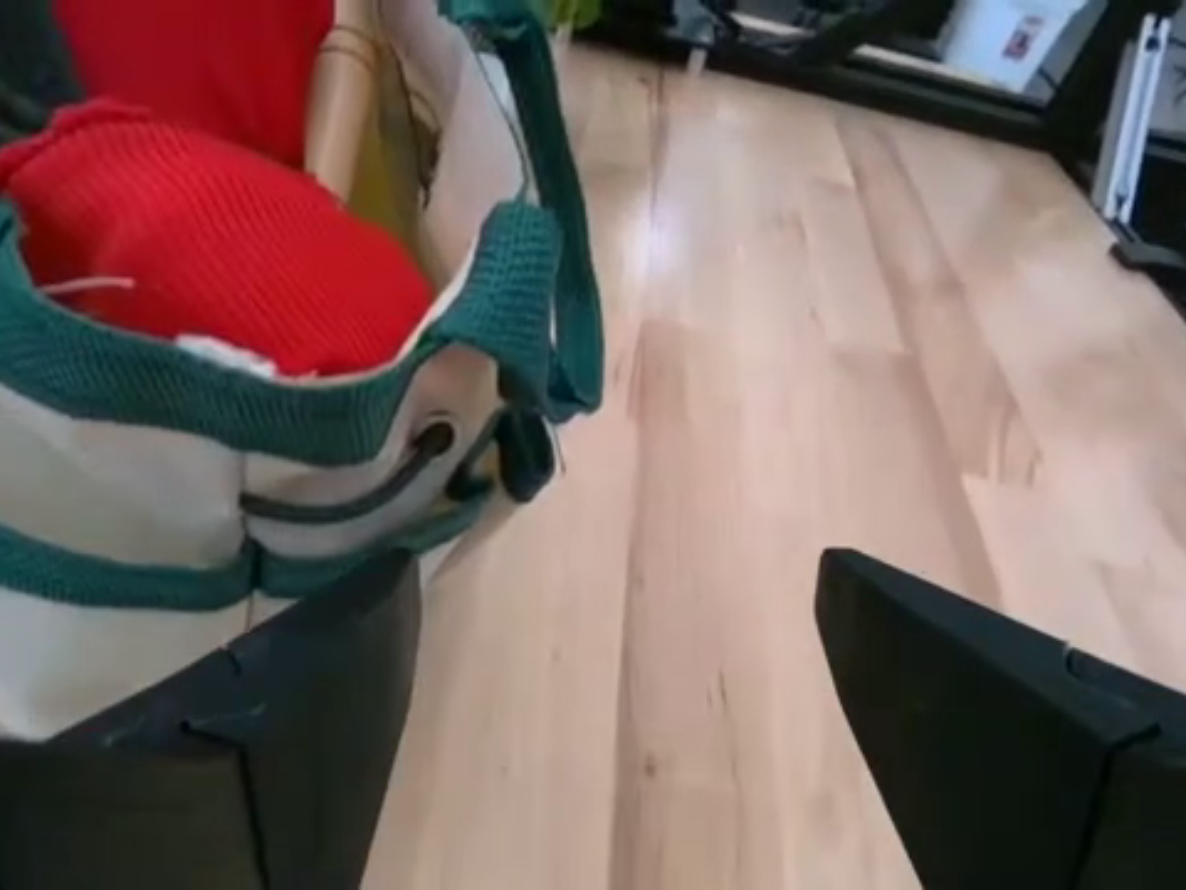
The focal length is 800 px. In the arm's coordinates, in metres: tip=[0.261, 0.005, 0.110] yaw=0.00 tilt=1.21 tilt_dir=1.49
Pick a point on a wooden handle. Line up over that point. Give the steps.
Wooden handle: pixel (344, 100)
Spot straight below the gripper: below the image
Gap right in the image: about -0.060 m
Gap up in the image: about 0.115 m
Image right, in the arm's axes = (cos(yaw), sin(yaw)) = (cos(0.00), sin(0.00)) = (1.000, 0.000)
Image up, in the arm's axes = (-sin(yaw), cos(yaw)) = (0.000, 1.000)
Move = gap right * image right + gap up * image up = -0.060 * (1.000, 0.000) + 0.115 * (0.000, 1.000) = (-0.060, 0.115) m
Target = tip + move = (0.261, 0.005) + (-0.060, 0.115) = (0.201, 0.120) m
Length of the move = sqrt((-0.060)^2 + 0.115^2) = 0.130 m
Already lined up (within 0.02 m)? 0.130 >= 0.02, so no
